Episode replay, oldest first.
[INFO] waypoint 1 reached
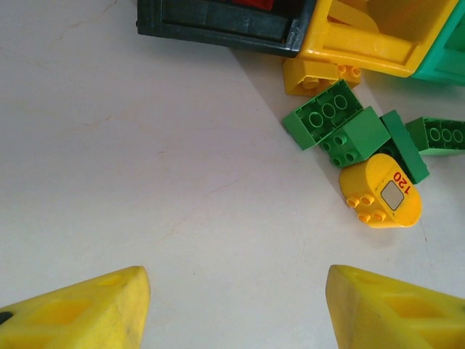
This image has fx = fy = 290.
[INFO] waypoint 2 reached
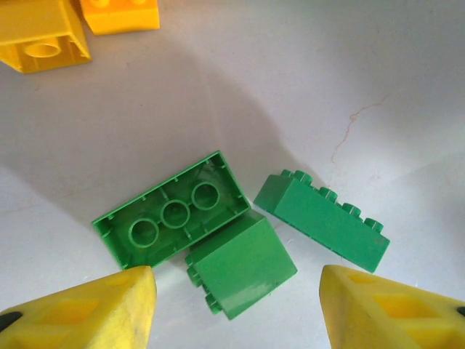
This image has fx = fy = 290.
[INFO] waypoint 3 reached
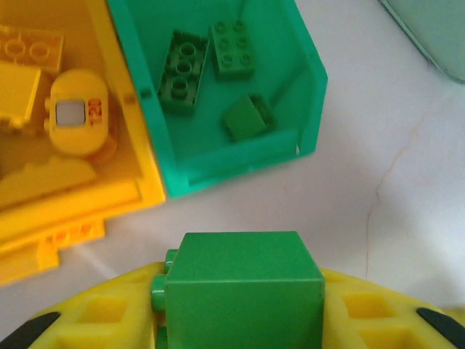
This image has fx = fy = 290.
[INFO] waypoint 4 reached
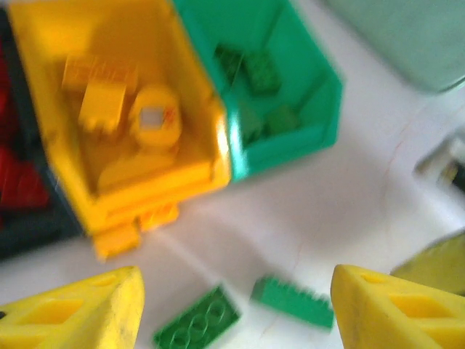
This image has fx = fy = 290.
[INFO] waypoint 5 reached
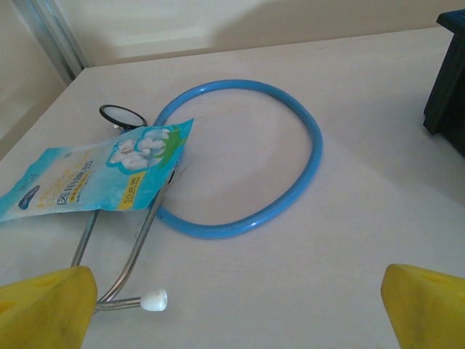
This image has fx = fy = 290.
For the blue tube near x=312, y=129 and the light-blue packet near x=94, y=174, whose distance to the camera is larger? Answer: The blue tube
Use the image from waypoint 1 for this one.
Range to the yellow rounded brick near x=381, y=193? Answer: About 21.9cm
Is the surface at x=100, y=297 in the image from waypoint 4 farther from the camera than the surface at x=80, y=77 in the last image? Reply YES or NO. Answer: NO
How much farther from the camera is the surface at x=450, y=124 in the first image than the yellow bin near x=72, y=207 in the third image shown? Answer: 10.0cm
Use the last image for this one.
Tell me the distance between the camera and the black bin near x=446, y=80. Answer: About 19.7cm
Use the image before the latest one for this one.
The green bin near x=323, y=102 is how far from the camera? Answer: About 27.7cm
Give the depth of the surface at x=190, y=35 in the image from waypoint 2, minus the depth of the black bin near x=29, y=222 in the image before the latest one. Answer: -4.8cm
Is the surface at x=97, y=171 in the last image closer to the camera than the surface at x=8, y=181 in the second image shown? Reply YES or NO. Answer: NO
